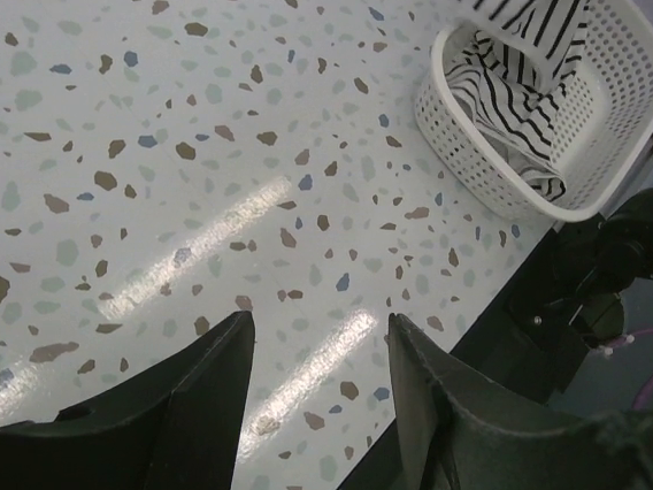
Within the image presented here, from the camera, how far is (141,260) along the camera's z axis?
1.217 ft

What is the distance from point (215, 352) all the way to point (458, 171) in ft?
1.39

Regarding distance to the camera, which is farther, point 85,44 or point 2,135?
point 85,44

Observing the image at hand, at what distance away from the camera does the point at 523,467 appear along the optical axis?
0.05 meters

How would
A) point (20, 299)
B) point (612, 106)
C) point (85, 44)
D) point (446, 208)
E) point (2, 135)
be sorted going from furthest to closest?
point (612, 106)
point (446, 208)
point (85, 44)
point (2, 135)
point (20, 299)

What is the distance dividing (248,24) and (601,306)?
1.691ft

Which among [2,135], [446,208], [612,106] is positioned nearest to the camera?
[2,135]

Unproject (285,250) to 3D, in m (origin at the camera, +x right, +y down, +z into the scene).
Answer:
(-0.037, 0.005, 0.413)

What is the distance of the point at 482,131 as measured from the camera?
501mm

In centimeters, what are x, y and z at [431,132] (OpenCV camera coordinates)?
(11.2, -11.9, 47.1)

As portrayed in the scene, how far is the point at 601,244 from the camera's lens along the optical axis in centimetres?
41.3

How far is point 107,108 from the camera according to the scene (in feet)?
1.29

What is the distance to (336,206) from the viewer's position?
0.44m

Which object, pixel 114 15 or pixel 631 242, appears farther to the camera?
pixel 114 15

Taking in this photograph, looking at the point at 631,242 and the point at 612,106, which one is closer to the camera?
the point at 631,242

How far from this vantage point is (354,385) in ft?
1.32

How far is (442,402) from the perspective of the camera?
7.7 cm

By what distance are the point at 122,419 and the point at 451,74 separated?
49.2 cm

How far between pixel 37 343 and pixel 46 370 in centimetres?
2.1

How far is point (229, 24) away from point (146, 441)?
465mm

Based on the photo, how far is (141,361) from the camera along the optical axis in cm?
35.2

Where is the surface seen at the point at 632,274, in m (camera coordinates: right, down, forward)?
(0.277, 0.027, 0.391)

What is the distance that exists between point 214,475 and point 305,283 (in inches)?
12.19
